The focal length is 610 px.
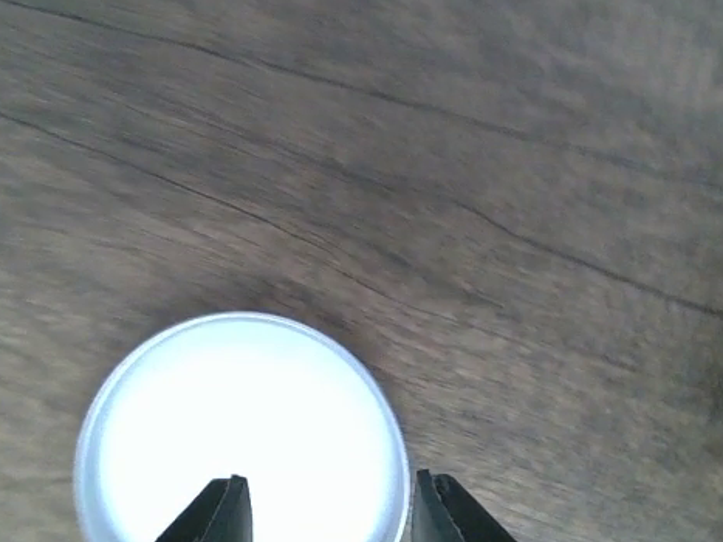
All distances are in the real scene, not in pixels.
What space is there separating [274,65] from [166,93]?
0.032 meters

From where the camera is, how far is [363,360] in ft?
0.545

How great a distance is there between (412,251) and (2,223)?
0.386ft

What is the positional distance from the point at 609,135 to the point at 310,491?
0.127m

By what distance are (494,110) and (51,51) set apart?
0.128m

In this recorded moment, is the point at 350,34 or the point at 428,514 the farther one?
the point at 350,34

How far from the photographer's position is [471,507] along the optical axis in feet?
0.262

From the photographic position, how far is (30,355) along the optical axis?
16.6 centimetres

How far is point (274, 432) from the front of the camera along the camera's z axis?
164 millimetres

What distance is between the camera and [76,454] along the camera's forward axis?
0.511 ft

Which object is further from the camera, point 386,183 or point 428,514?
point 386,183

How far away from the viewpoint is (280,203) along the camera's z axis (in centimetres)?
16.9

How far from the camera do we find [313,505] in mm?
163

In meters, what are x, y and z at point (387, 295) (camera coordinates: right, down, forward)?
(0.007, 0.007, 0.167)

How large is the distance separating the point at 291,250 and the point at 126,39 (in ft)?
0.256

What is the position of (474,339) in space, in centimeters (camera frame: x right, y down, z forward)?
(3.1, 1.9, 16.6)

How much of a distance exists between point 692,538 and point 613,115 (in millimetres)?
116

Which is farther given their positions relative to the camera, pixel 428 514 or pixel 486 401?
pixel 486 401

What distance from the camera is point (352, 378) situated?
0.531 feet

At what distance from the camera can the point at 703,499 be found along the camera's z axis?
0.164m

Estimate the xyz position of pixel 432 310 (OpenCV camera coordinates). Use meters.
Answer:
(0.019, 0.011, 0.167)
